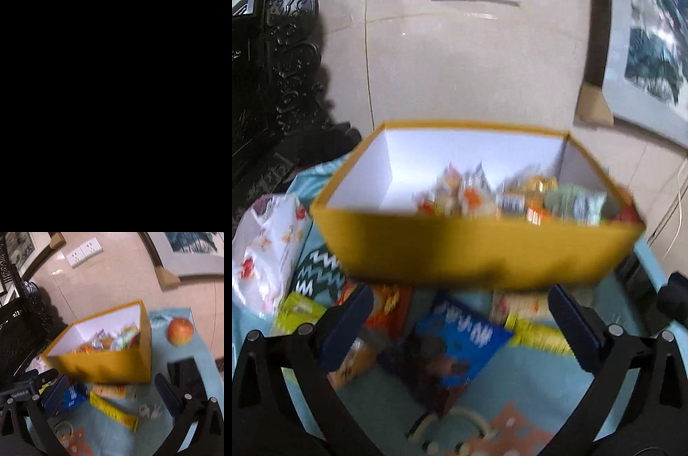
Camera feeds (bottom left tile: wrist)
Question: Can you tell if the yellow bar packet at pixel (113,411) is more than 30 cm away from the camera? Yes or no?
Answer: No.

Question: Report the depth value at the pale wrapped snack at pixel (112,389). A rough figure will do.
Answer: 23 cm.

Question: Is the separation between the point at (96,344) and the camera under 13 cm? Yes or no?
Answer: No.

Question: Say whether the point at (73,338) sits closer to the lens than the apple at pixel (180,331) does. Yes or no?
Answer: No.

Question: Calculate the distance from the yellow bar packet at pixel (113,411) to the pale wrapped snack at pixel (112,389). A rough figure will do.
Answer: 5 cm.

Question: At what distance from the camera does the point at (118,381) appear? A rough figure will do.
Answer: 23 cm.

